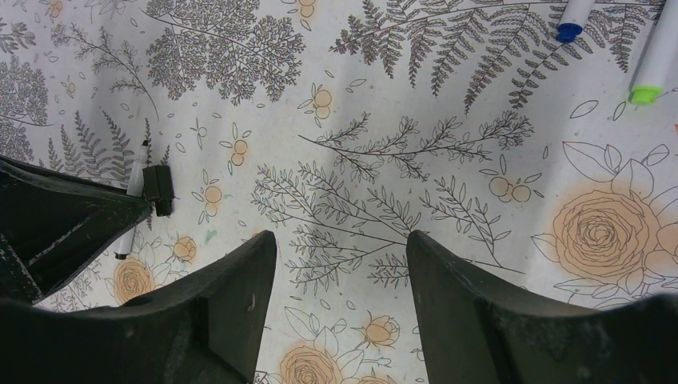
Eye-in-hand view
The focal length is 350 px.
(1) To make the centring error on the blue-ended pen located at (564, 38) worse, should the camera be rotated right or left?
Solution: left
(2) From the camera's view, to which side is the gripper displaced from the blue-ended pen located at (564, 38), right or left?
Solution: left
